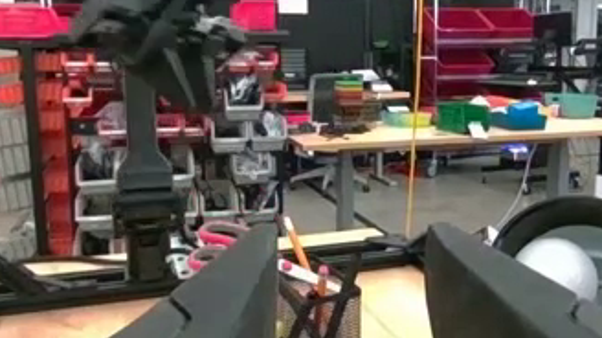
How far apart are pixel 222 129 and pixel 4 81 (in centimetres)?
97.5

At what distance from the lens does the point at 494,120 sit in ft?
8.697

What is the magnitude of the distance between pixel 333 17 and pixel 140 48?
456.9 cm

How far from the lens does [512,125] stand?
265.7cm

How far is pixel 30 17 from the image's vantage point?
7.806ft

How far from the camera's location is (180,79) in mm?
510

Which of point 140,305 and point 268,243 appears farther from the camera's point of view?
point 140,305

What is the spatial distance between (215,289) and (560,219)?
0.404 metres

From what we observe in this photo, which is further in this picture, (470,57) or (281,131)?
(470,57)

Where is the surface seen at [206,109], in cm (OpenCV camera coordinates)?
(-8.8, -5.5, 54.9)

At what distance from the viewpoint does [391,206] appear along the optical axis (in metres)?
3.934

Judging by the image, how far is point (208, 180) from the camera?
238.8cm

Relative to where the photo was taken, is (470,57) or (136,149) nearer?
(136,149)

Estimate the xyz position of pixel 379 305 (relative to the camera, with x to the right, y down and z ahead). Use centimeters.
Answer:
(9.3, 16.4, 72.4)

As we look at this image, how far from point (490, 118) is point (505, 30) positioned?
8.554 feet

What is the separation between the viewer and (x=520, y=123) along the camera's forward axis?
8.741ft

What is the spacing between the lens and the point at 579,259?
0.401 m

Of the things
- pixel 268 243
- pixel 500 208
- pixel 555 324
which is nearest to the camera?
pixel 555 324

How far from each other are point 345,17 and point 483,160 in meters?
1.688

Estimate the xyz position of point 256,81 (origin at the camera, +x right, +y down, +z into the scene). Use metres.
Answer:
(-0.178, -0.342, 2.325)

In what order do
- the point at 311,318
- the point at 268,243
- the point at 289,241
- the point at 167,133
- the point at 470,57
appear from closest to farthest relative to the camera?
the point at 268,243
the point at 311,318
the point at 289,241
the point at 167,133
the point at 470,57

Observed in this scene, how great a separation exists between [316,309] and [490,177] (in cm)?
441.4

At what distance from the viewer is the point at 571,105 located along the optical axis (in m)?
3.101
